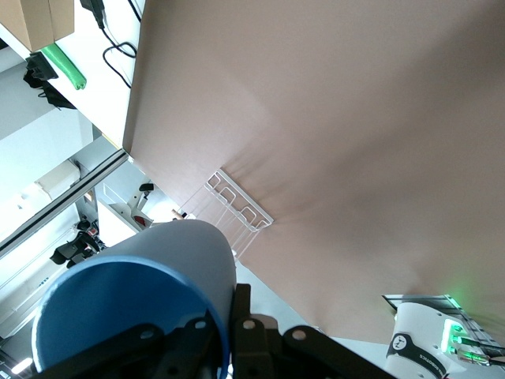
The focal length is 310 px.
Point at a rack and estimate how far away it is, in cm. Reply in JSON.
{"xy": [237, 207], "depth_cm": 99.8}
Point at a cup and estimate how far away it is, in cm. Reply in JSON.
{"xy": [133, 305], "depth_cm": 17.3}
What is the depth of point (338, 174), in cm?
63.9
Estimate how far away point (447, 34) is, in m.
0.372
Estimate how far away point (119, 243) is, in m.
0.132
